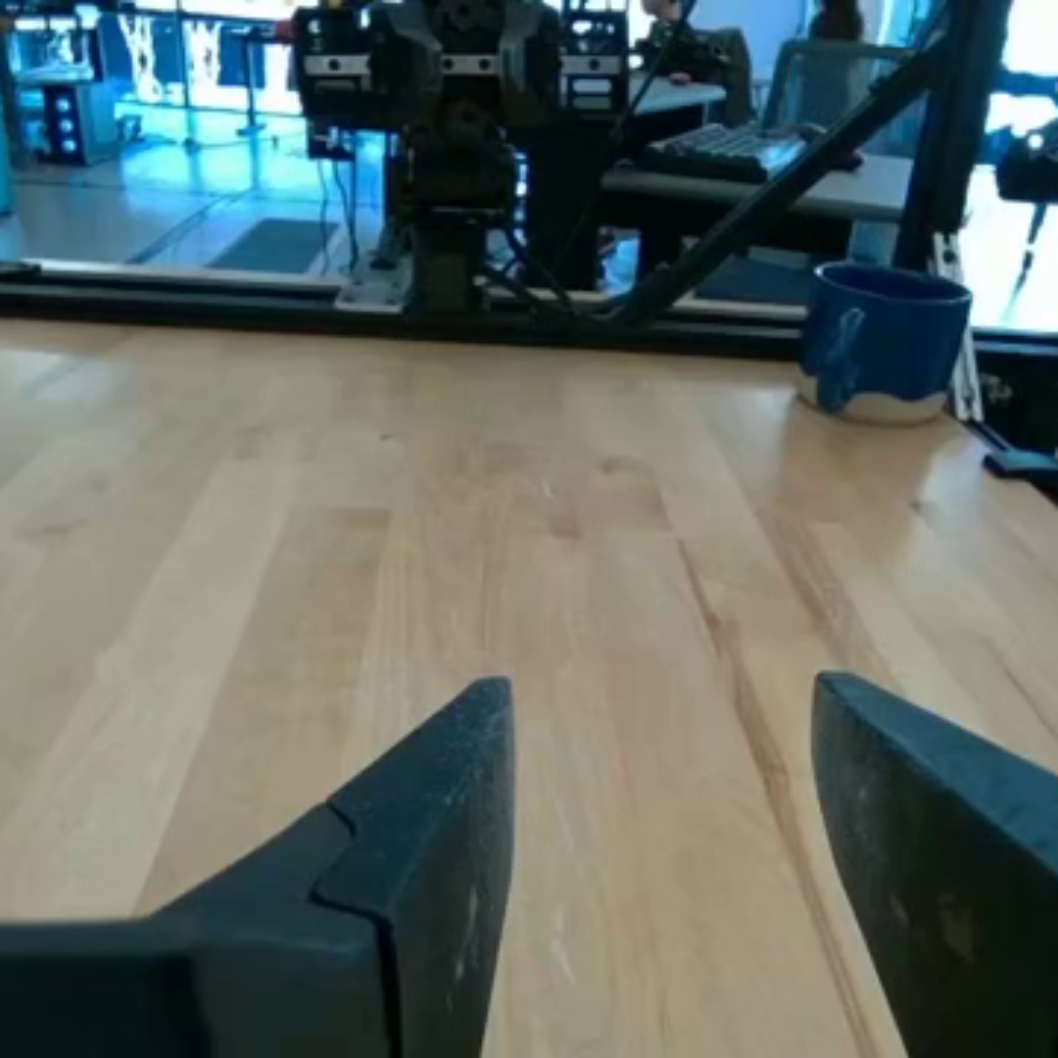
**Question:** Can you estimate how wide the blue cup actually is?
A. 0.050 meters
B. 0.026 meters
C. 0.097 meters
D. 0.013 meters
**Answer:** C

